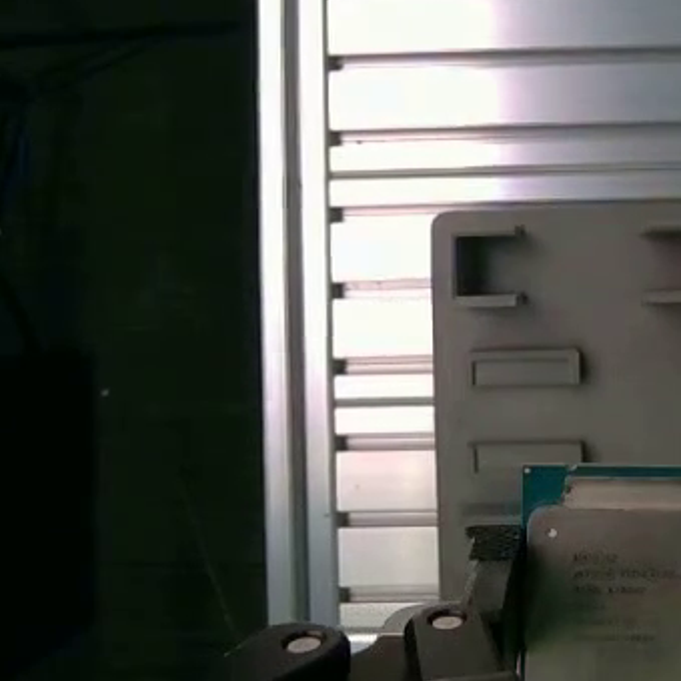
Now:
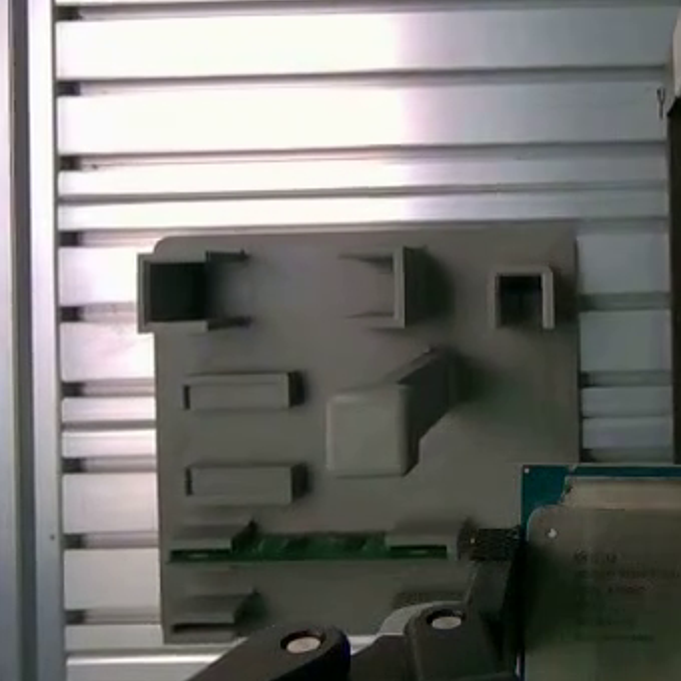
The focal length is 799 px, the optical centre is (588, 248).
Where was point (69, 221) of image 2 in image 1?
[340, 197]
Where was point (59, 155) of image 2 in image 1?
[330, 130]
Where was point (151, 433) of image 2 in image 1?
[426, 410]
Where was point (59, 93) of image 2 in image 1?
[329, 68]
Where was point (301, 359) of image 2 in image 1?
[582, 335]
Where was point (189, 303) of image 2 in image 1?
[466, 279]
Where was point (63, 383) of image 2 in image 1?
[333, 360]
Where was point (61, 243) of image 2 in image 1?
[332, 219]
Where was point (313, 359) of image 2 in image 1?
[595, 335]
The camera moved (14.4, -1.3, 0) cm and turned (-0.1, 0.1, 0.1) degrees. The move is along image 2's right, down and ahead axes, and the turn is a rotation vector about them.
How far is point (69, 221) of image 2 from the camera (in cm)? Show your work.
Same point in image 1: (340, 197)
Lens distortion: too large to triangulate
Depth ≈ 41.8 cm
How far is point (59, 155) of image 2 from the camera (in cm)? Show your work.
Same point in image 1: (330, 130)
Lens distortion: too large to triangulate
Depth ≈ 42.0 cm
